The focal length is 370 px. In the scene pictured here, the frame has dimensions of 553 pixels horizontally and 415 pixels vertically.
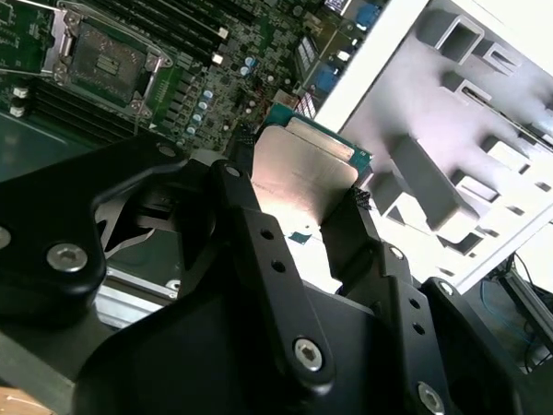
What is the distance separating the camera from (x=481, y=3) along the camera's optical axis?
31.9 cm

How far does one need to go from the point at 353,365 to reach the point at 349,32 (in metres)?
0.201

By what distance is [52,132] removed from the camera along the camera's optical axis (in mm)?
358

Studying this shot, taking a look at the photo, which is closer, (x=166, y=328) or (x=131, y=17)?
(x=166, y=328)

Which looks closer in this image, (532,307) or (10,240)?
(10,240)

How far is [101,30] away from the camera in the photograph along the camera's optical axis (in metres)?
0.308

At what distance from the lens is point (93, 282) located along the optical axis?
0.203 ft

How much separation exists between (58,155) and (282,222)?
28.7 cm

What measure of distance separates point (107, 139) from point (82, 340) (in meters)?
0.346

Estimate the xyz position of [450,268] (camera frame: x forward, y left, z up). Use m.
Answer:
(0.507, -0.239, -0.084)

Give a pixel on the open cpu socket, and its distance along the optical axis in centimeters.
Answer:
[104,64], 32.4 centimeters

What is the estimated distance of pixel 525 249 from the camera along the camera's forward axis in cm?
142.8

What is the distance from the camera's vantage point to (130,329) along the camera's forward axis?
6.1cm

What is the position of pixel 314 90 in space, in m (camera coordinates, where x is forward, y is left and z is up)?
(0.237, -0.025, 0.076)

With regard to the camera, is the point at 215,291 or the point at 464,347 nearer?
the point at 215,291

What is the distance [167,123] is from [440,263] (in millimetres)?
394

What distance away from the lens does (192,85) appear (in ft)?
1.106

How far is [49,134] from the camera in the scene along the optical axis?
1.163 feet
